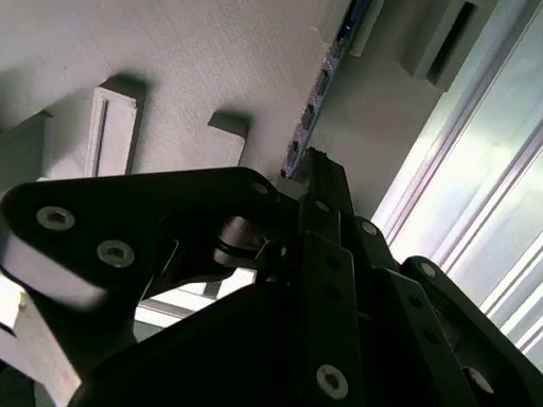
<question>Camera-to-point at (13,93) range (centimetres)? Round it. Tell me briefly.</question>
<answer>19 cm from the camera.</answer>
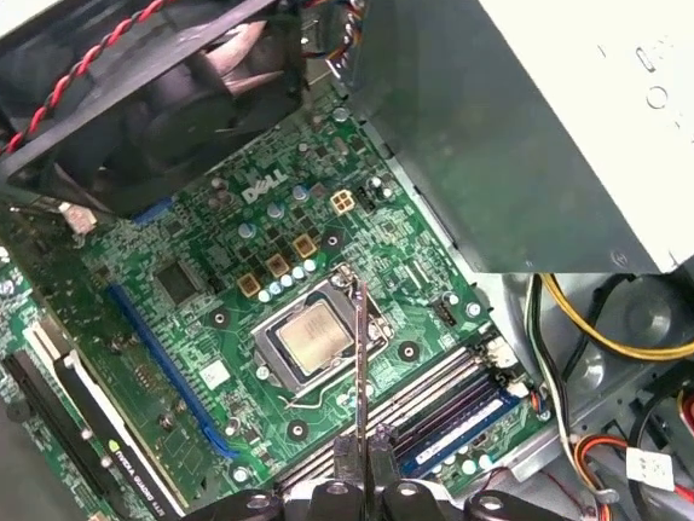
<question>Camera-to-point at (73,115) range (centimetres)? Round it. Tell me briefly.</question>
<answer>12 cm from the camera.</answer>
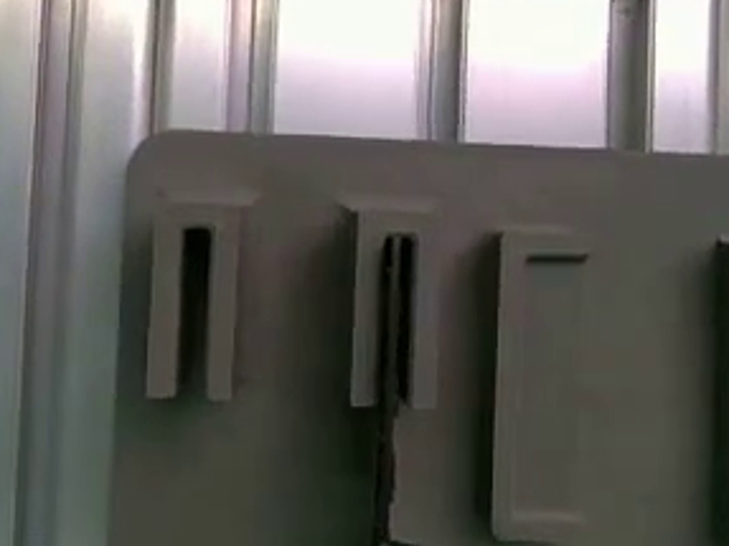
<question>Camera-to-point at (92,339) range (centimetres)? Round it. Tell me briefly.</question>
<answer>20 cm from the camera.</answer>
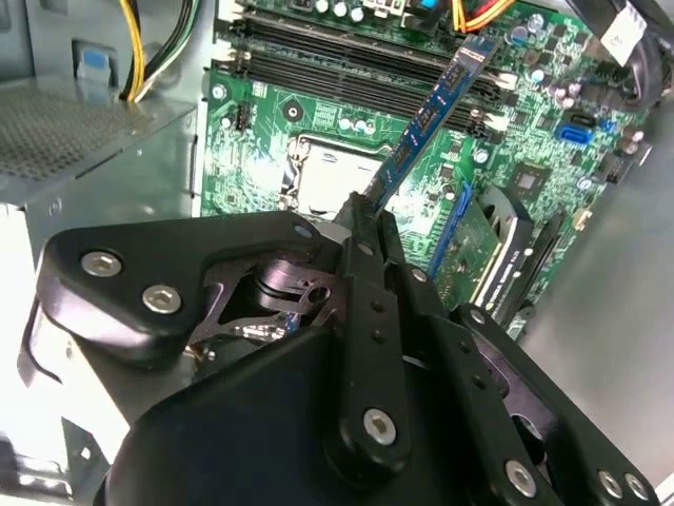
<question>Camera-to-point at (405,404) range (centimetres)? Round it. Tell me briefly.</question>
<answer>7 cm from the camera.</answer>
